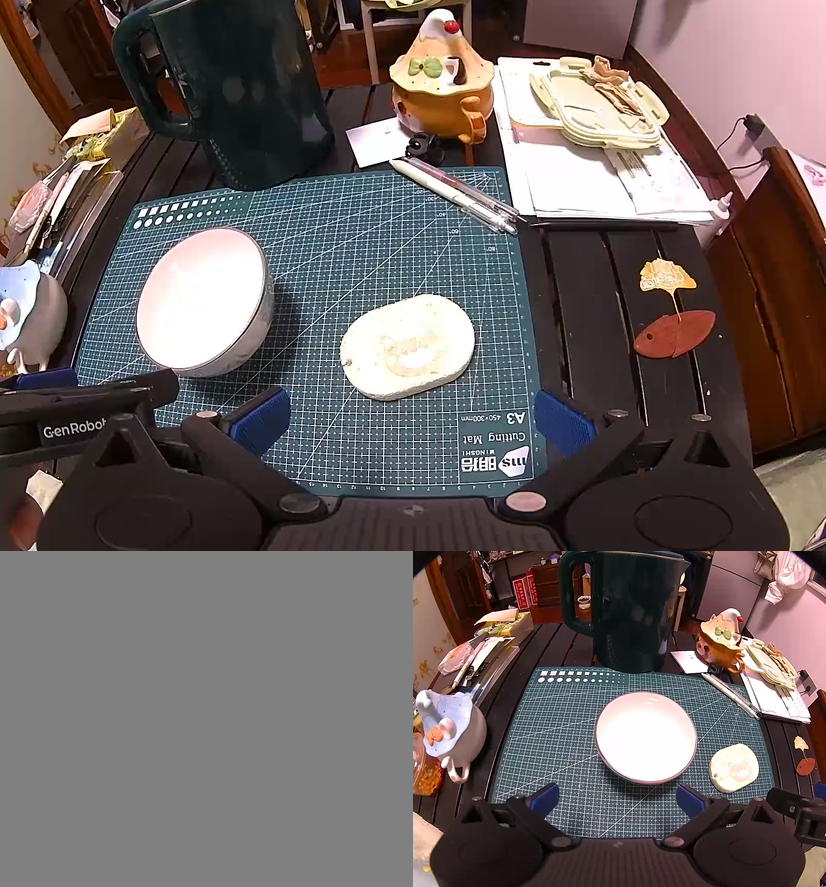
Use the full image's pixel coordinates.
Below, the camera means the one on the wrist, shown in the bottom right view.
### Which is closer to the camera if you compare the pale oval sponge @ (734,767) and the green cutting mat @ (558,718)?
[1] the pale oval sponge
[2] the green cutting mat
1

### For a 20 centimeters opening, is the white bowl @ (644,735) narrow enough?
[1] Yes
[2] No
1

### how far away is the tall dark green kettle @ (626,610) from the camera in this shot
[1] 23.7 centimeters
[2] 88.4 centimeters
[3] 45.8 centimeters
1

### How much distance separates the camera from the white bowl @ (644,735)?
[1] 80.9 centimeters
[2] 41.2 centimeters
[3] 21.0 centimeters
3

